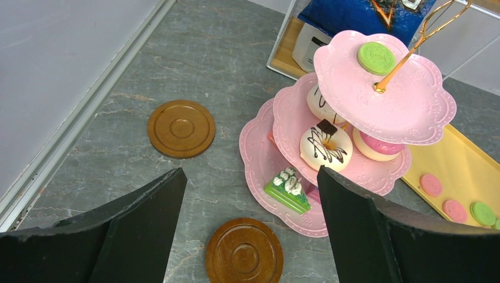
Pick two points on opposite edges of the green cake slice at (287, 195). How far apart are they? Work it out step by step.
True size ≈ 6.4 cm
Opposite edges: (277, 175), (295, 211)
Apparent size = √((295 - 277)² + (211 - 175)²) = 40 px
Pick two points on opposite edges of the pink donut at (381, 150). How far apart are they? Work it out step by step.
True size ≈ 6.1 cm
Opposite edges: (353, 140), (397, 155)
Apparent size = √((397 - 353)² + (155 - 140)²) = 46 px
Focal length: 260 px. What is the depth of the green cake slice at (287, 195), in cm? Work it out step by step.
Depth = focal length × true size / apparent size = 260 × 6.4 / 40 = 41.6 cm
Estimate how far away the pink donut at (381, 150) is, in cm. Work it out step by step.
Depth = focal length × true size / apparent size = 260 × 6.1 / 46 = 34.5 cm
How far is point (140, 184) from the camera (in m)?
0.375
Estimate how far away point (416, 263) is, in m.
0.063
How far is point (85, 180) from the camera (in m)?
0.361
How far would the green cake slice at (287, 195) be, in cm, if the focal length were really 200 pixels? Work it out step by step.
Depth = focal length × true size / apparent size = 200 × 6.4 / 40 = 32.0 cm
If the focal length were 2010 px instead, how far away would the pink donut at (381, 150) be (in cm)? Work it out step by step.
Depth = focal length × true size / apparent size = 2010 × 6.1 / 46 = 266.5 cm
